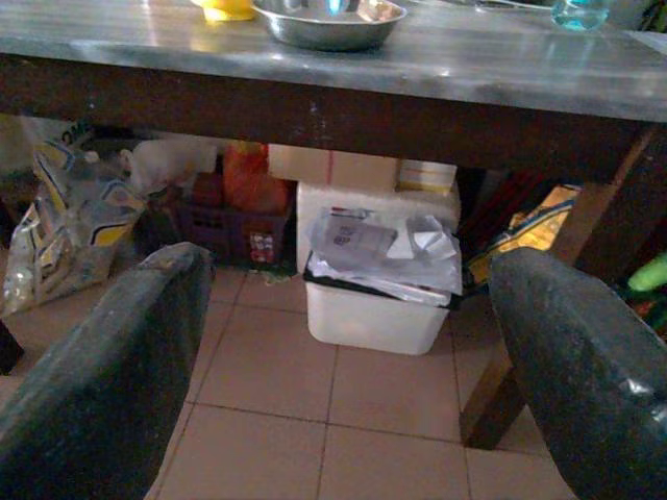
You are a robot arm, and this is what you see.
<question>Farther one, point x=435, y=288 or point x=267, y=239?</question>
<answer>point x=267, y=239</answer>
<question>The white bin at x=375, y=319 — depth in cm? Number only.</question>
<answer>90.1</answer>
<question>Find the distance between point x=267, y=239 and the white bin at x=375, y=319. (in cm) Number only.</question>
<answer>37.4</answer>
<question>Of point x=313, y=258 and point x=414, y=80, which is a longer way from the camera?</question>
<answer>point x=313, y=258</answer>
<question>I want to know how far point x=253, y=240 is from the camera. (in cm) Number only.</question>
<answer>110.9</answer>
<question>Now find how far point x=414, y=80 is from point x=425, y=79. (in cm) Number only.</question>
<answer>1.0</answer>
